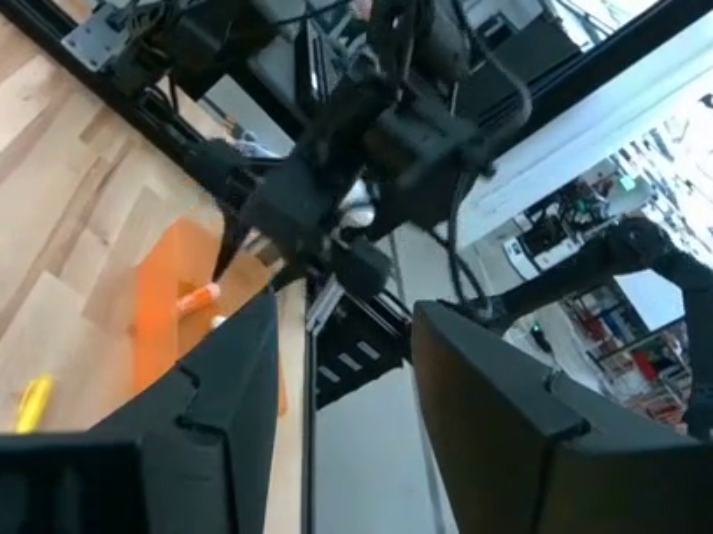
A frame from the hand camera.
Turn this picture through a full turn: is the yellow marker at pixel (34, 403) then on the right or left of it?
(A) left (B) right
A
Which way must the camera pan, left or right, for the yellow marker at pixel (34, 403) to arrive at the middle of the frame?
(A) right (B) left
B
